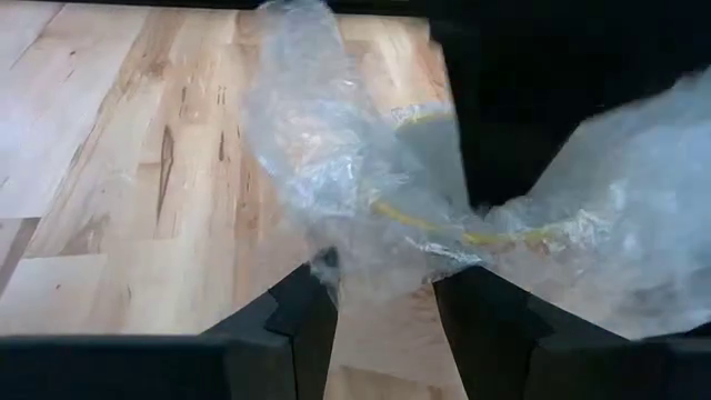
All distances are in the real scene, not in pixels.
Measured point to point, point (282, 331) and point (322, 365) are 1.0 inches apart.
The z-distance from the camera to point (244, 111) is 12.4 inches.
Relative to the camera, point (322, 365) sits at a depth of 3.1 inches.
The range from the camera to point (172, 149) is 10.8 inches.
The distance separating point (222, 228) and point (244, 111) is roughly 5.0 inches.
